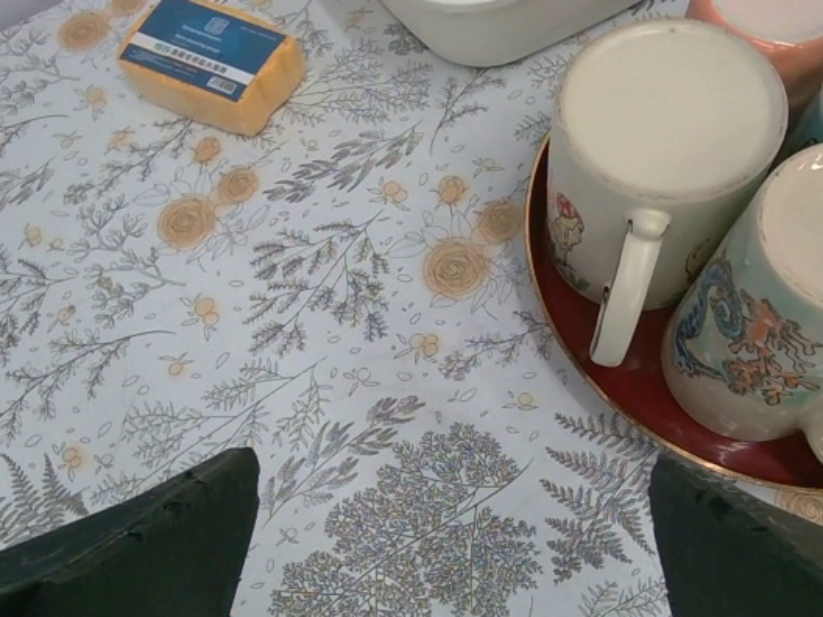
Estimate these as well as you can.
Starting at the patterned mug at (x=815, y=289) in the picture, which horizontal direction leads toward the cream mug at (x=667, y=134), right or left? left
Which side edge of the image is the patterned mug at (x=815, y=289) close to, right or left? right
Turning the picture 90 degrees clockwise into portrait, which half would hold the cream mug at (x=667, y=134), the bottom or top? bottom
